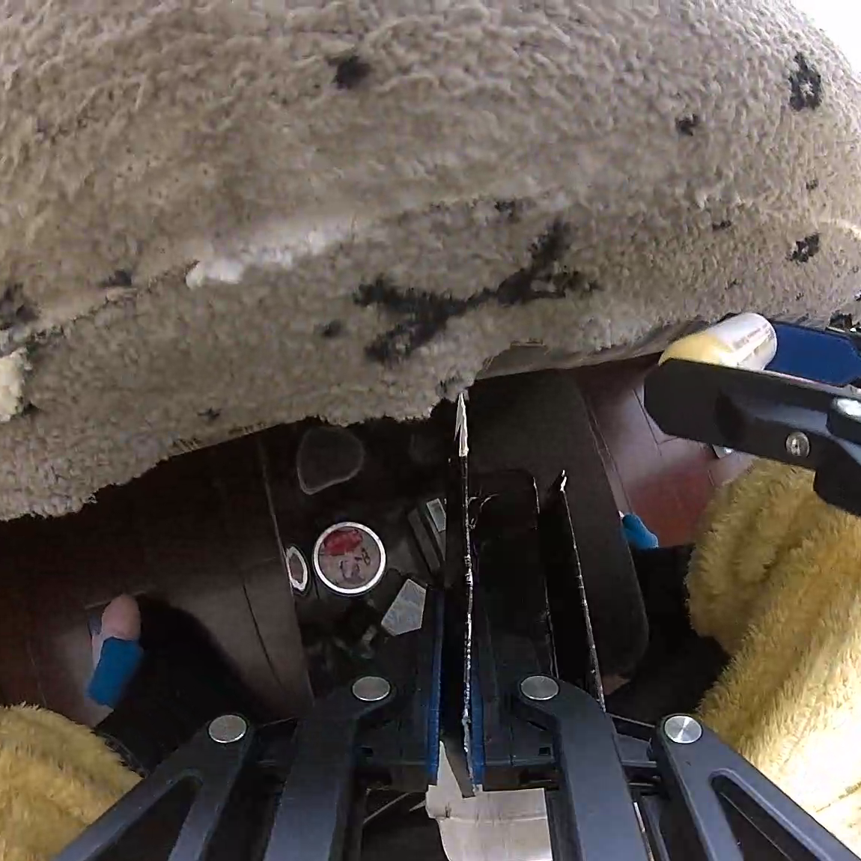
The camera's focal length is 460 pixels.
Q: If the picture were rotated 270 degrees clockwise, would the tube appear below or above the round red-topped cap at (349,558)?
A: Above
Q: When the wrist drifts right in the image from above the tube, is it going away from or toward the round red-topped cap at (349,558)?
A: Away from
Q: Stretching a string straight from the camera to each, which of the tube or the round red-topped cap at (349,558) needs less string?
A: The tube
